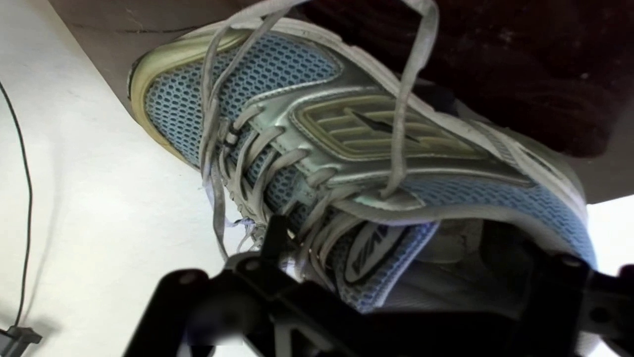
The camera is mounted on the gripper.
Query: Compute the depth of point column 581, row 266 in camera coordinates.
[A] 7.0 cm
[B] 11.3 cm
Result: B
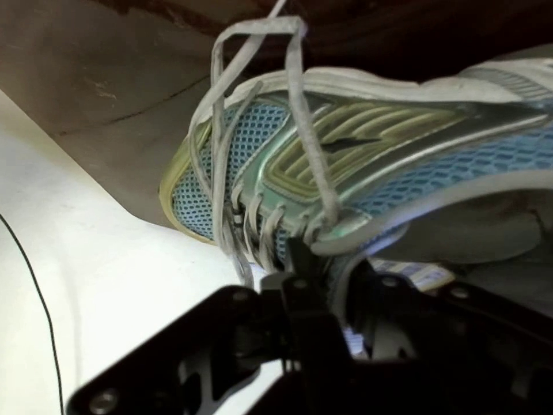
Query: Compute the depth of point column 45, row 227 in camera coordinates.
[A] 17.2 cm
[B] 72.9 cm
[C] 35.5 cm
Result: B
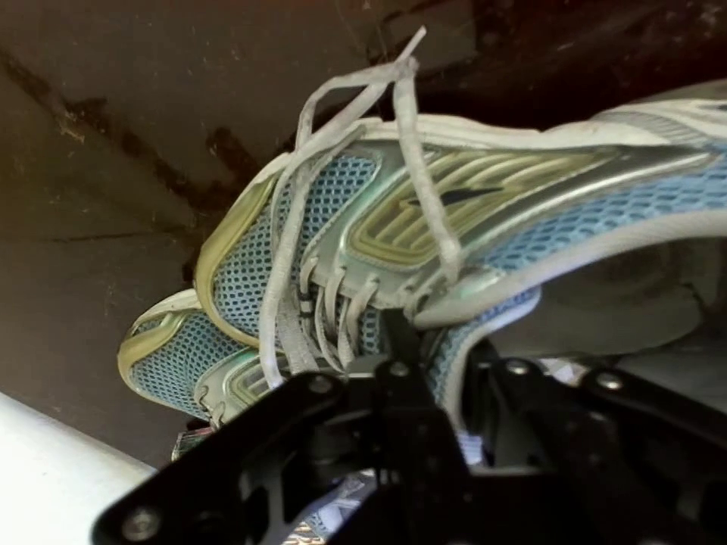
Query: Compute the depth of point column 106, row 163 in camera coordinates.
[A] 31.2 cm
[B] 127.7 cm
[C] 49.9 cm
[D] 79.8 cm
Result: A
